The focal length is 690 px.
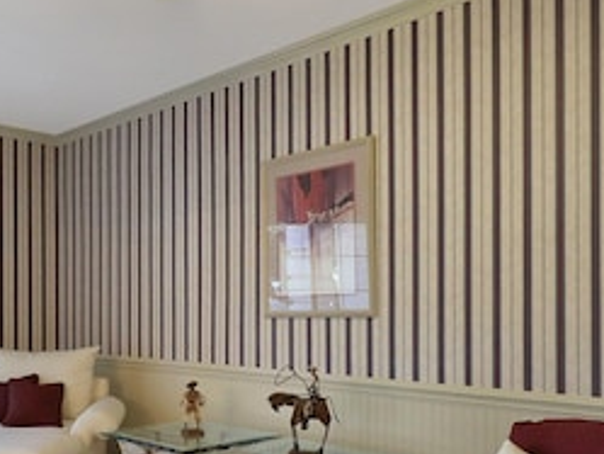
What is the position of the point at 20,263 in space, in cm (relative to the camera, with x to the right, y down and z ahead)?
(-230, 29, 537)

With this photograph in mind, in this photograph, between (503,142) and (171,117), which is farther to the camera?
(171,117)

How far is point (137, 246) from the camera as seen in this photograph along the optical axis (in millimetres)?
4995

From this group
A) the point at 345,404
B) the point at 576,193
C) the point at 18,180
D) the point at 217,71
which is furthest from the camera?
the point at 18,180

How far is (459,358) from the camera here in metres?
3.37

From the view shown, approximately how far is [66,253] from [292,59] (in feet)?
8.47

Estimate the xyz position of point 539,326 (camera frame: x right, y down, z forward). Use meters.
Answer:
(1.00, 0.45, 3.15)

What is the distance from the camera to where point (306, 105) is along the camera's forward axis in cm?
409

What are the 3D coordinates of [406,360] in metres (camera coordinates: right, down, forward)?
(0.50, 0.68, 3.55)

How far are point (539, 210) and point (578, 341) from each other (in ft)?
1.90

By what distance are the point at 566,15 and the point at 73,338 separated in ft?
13.4

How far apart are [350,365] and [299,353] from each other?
1.17ft

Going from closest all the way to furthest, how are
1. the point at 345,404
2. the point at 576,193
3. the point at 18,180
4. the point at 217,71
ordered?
the point at 576,193 → the point at 345,404 → the point at 217,71 → the point at 18,180

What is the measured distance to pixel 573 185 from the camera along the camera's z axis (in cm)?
313

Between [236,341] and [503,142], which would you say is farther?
[236,341]

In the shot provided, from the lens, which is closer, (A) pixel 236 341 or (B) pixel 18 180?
(A) pixel 236 341

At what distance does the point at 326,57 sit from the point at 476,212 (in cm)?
126

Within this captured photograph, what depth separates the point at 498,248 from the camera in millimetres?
3312

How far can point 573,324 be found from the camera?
3.07 meters

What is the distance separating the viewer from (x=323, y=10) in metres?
3.66

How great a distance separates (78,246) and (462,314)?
10.8 feet

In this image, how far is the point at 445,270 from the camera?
11.4ft

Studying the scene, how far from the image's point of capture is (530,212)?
324 cm
